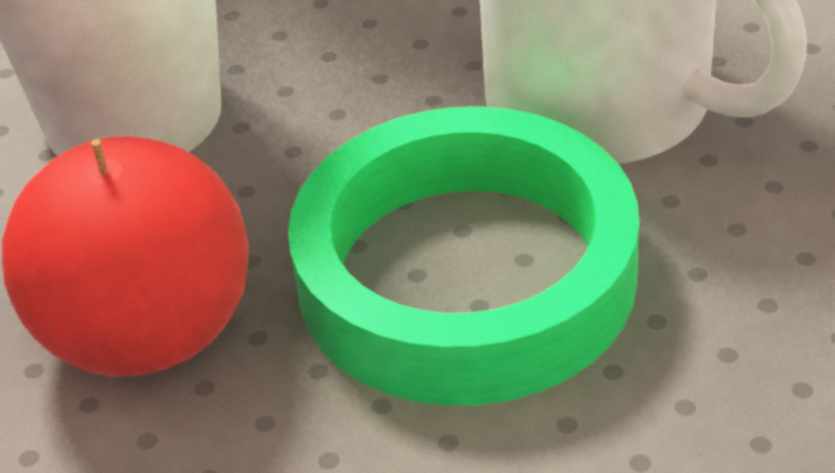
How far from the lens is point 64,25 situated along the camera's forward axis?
0.473 meters

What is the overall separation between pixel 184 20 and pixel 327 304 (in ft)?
0.362

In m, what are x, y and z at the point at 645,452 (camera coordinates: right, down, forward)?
(0.060, 0.057, 0.424)

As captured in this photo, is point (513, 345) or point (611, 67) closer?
point (513, 345)

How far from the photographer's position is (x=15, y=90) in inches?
21.99

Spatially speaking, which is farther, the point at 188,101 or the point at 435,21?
the point at 435,21

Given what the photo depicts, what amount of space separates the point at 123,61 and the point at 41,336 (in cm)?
9.8

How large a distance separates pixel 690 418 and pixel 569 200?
84mm

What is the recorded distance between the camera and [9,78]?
0.564 m

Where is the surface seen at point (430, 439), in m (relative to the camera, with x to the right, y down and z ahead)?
(0.004, 0.055, 0.432)

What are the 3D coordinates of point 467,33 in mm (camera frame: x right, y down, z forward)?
(17, -71, 563)

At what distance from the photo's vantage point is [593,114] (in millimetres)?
494

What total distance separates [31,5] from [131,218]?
9.0cm

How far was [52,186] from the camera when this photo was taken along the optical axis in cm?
42.6

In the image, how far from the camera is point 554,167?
18.92 inches

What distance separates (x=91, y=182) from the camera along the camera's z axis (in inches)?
16.67

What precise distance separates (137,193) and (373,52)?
0.521 feet

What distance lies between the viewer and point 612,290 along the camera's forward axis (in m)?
0.438

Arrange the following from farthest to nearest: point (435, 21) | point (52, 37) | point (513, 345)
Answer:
point (435, 21)
point (52, 37)
point (513, 345)

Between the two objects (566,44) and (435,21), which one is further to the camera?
(435,21)

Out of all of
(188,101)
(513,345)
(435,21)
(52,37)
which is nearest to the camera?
(513,345)

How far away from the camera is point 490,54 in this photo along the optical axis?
508 millimetres
